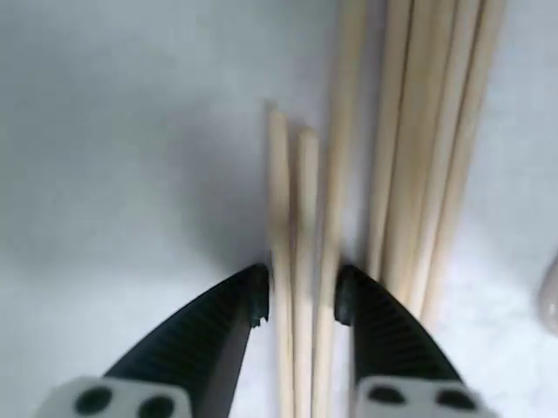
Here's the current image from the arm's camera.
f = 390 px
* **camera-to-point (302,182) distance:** 12 cm
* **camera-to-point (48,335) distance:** 14 cm
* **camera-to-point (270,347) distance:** 14 cm
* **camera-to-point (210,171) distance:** 12 cm
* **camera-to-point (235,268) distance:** 13 cm
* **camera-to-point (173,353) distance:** 9 cm
